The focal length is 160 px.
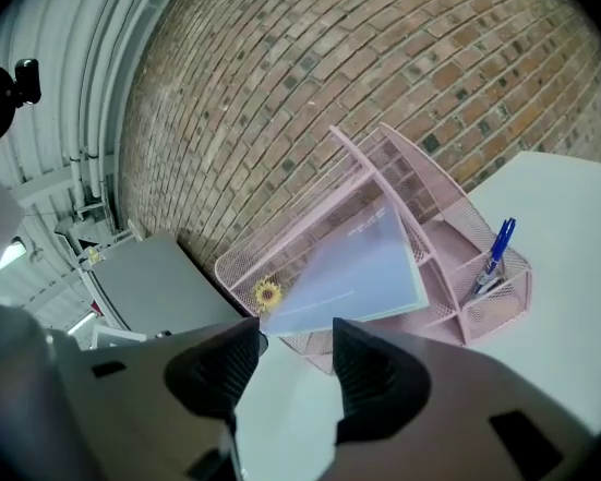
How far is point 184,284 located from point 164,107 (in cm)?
94.4

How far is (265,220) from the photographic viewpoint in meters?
0.630

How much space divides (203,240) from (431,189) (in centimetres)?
99.3

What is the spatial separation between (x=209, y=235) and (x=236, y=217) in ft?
0.779

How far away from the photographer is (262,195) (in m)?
0.586

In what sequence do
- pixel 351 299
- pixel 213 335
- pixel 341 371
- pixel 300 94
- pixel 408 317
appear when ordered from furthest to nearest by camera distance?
1. pixel 300 94
2. pixel 408 317
3. pixel 351 299
4. pixel 341 371
5. pixel 213 335

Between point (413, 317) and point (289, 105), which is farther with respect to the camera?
point (289, 105)

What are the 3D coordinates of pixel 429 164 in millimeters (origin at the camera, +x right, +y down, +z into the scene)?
(204, -120, 208)

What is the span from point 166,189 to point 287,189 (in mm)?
787

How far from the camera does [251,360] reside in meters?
0.086

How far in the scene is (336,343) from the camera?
0.093 metres

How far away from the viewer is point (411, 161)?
0.294 metres

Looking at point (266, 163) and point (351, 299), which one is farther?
point (266, 163)

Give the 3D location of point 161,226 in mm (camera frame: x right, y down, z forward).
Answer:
(-987, -100, 960)

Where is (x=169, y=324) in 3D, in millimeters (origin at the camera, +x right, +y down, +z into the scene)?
(-622, 405, 608)

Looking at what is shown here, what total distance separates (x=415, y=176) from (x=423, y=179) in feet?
0.326

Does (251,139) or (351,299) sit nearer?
(351,299)

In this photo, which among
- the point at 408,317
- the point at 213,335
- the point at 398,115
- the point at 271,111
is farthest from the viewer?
the point at 271,111

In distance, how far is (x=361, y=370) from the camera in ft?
0.222

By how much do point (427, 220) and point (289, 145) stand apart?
474 mm

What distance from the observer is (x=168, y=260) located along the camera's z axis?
2.481 feet

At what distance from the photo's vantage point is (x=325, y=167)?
1.537ft

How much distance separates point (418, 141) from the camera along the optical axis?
345 mm
